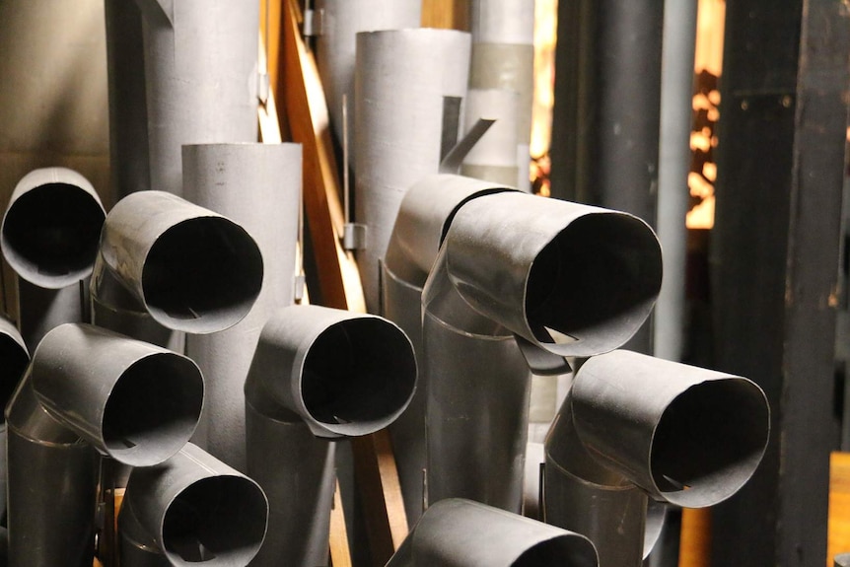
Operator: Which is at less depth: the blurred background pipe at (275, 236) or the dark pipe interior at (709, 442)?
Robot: From the camera's viewpoint, the closer of the blurred background pipe at (275, 236) and the dark pipe interior at (709, 442) is the dark pipe interior.
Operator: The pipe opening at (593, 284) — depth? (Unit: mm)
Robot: The pipe opening at (593, 284) sits 1119 mm from the camera.
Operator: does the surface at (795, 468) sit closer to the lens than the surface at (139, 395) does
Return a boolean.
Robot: false
